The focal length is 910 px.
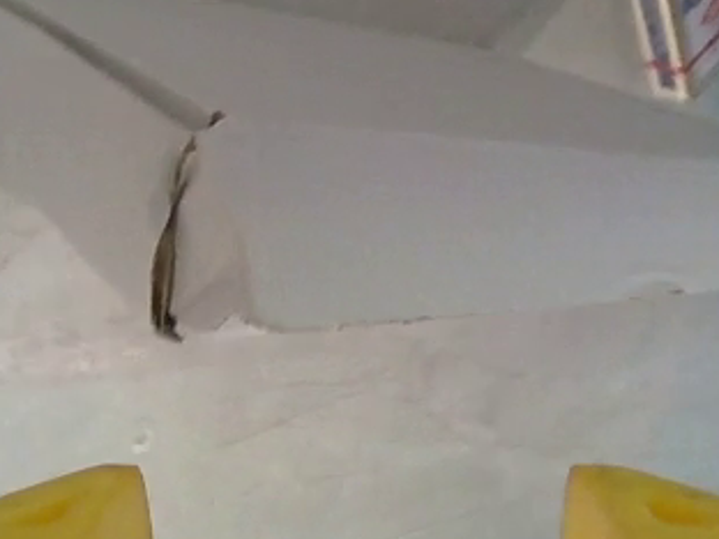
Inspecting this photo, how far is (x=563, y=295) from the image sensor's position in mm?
151

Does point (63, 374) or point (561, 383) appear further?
point (561, 383)

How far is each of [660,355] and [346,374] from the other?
0.232 m

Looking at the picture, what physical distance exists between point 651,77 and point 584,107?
20.6cm

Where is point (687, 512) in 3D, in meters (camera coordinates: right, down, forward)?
(0.028, 0.021, 0.081)

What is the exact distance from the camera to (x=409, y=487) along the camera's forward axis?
392 millimetres

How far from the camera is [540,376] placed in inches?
16.83

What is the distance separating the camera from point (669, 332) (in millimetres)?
497

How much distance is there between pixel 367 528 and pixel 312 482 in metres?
0.046

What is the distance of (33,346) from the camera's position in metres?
0.253

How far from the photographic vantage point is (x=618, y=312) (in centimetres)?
45.5

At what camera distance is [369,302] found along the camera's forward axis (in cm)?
12.0

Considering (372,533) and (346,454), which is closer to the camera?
(346,454)

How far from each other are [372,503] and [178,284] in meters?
0.282

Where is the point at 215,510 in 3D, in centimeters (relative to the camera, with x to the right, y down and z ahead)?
(-5.0, 8.3, 32.3)

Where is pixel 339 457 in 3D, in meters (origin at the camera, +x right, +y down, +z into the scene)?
(-0.008, 0.071, 0.355)

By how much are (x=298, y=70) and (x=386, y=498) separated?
0.258 meters

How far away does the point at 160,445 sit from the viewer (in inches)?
11.65

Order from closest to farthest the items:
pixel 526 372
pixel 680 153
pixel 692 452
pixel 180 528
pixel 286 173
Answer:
pixel 286 173
pixel 680 153
pixel 180 528
pixel 526 372
pixel 692 452

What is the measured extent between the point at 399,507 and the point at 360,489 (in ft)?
0.097

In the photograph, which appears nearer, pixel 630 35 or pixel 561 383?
pixel 630 35

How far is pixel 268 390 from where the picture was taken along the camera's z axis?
1.043 ft

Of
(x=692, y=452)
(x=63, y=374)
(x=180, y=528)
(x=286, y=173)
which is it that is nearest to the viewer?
(x=286, y=173)
